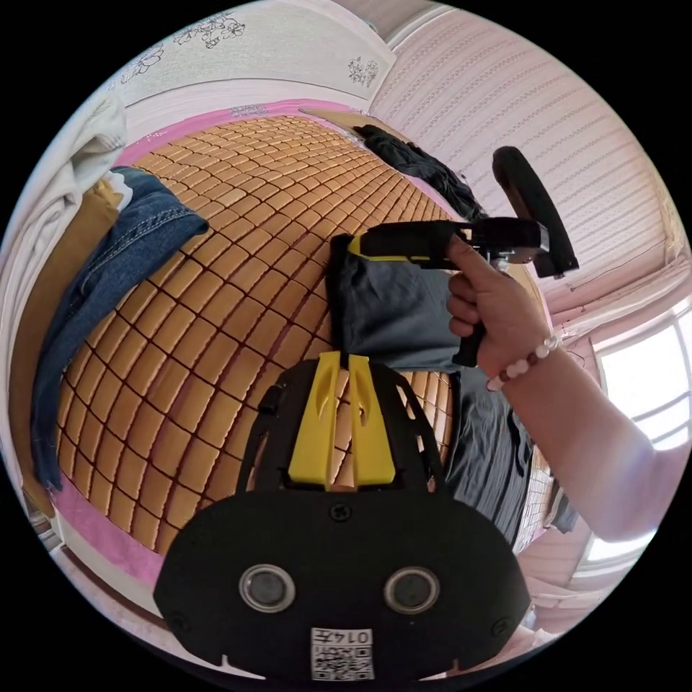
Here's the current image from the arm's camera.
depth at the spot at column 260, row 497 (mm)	47
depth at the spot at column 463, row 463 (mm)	375
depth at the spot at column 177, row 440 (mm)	165
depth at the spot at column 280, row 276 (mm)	289
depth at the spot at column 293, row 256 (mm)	311
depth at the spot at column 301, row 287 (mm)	303
